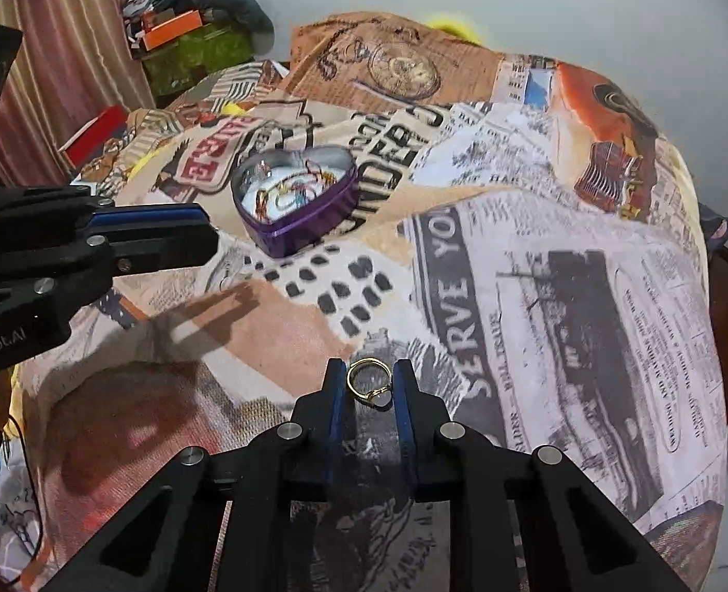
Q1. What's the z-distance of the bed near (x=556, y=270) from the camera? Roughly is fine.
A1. 0.17 metres

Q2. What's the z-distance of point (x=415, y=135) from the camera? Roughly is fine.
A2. 0.29 metres

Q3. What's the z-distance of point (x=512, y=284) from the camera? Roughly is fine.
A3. 0.16 metres

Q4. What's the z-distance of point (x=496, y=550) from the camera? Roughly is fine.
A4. 0.04 metres

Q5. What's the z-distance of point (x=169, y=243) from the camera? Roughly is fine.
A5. 0.10 metres

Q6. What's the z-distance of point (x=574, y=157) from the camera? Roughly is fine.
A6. 0.29 metres

